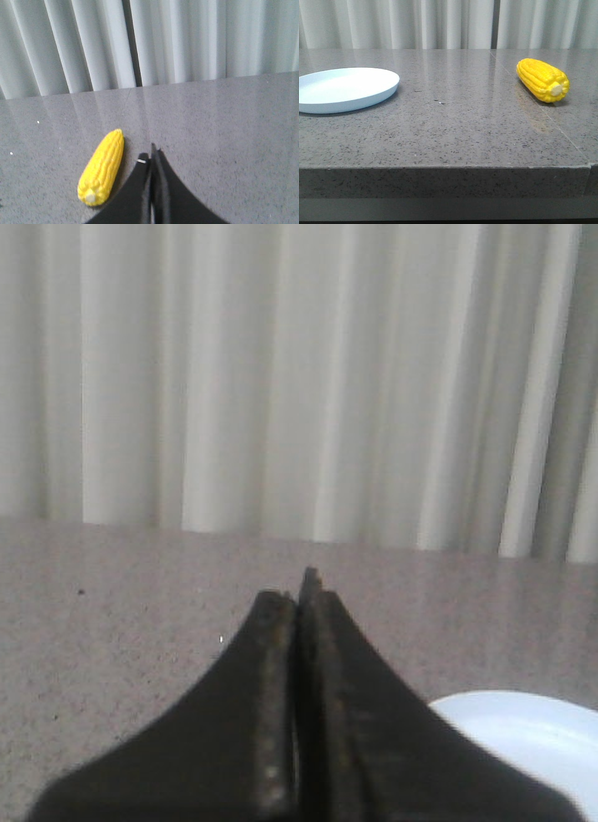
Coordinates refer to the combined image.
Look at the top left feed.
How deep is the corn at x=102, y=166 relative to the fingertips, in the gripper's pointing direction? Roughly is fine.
About 19 centimeters
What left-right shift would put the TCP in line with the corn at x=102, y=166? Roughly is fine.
Left by 7 centimeters
